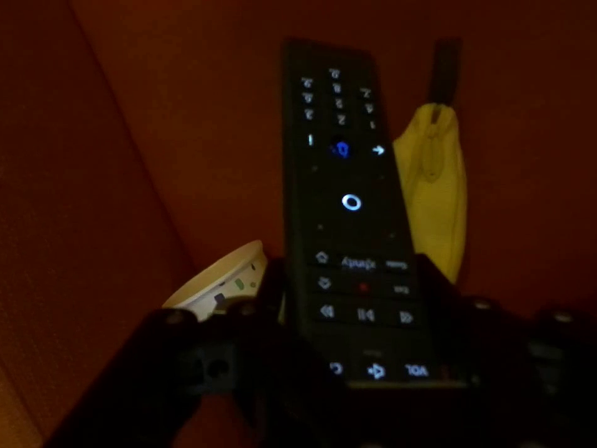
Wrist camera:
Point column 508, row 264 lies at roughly 0.338 m from the camera.
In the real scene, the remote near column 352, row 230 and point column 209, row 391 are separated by 0.068 m, point to point.
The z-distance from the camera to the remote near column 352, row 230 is 0.153 m.
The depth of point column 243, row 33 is 0.350 m.
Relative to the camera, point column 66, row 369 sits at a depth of 0.240 m.
